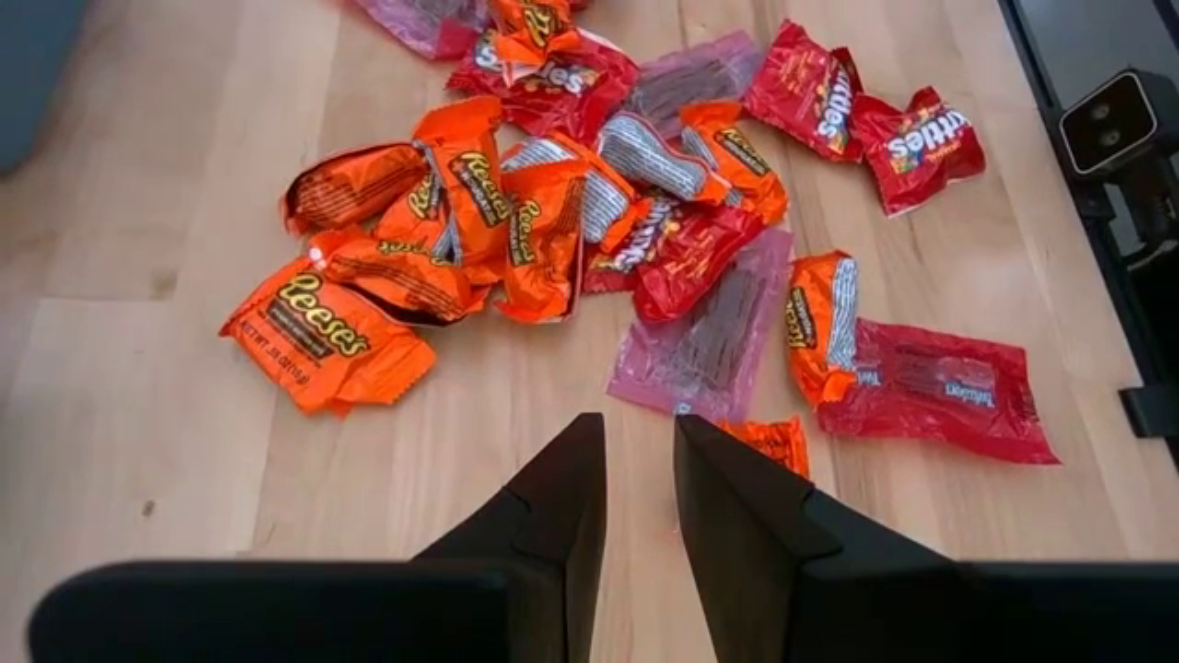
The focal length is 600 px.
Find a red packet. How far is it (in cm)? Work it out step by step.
Position in the image: (923, 144)
Edge pixels: (868, 160), (965, 119)
Span in the image = √((965 − 868)² + (160 − 119)²) = 105 px
Actual span ≈ 5.9 cm
Distance = focal length × actual span ÷ span in the image = 600 × 5.9 ÷ 105 = 33.7 cm
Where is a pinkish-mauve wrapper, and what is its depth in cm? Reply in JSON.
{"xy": [653, 380], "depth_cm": 26.3}
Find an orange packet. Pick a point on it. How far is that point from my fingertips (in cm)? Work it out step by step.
Where the fingertips would meet: pixel (650, 442), depth ≈ 11.0 cm
Orange packet: pixel (341, 358), depth ≈ 23.2 cm
Forward = object depth − fingertip depth = 23.2 − 11.0 = 12.2 cm
Right of the fingertips ≈ -10.9 cm
Down from the fingertips ≈ -1.1 cm
Total distance = √(forward² + right² + down²) = √(12.2² + (-10.9)² + (-1.1)²) = 16.4 cm
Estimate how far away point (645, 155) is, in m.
0.280
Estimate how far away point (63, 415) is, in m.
0.222
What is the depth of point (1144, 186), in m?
0.320
